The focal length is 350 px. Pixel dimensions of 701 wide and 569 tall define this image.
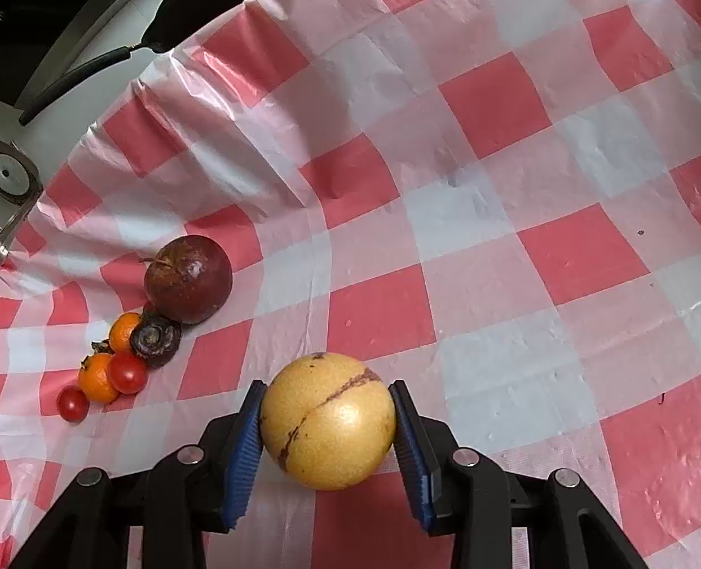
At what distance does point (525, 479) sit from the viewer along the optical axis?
69 mm

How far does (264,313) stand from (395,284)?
0.294 ft

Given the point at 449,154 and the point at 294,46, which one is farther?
the point at 449,154

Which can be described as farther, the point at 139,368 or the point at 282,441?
the point at 139,368

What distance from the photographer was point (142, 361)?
8.92 inches

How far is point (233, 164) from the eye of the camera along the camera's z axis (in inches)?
8.63

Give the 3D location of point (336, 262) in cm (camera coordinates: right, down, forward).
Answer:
(-0.9, -1.4, 22.4)

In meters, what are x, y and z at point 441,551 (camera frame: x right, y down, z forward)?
(0.032, 0.089, 0.088)

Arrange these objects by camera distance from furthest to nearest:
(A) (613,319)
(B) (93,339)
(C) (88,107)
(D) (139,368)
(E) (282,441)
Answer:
(C) (88,107)
(B) (93,339)
(D) (139,368)
(A) (613,319)
(E) (282,441)

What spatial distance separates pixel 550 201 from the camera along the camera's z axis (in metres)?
0.172

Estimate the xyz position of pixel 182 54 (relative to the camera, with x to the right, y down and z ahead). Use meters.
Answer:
(-0.100, -0.145, 0.161)

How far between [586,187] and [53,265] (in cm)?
47.5

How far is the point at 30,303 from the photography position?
11.22 inches

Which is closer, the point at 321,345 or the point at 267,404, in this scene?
the point at 267,404

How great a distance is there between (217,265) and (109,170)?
0.122 m

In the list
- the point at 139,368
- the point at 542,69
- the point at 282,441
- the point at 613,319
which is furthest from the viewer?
the point at 139,368

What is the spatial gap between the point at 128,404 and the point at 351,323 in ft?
0.640

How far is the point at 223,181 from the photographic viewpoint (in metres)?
0.229

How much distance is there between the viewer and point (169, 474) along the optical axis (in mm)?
61

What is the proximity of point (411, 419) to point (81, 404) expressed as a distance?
313 millimetres

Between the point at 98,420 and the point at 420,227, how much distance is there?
30.5 cm

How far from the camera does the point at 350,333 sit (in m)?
0.178

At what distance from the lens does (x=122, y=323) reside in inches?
9.64
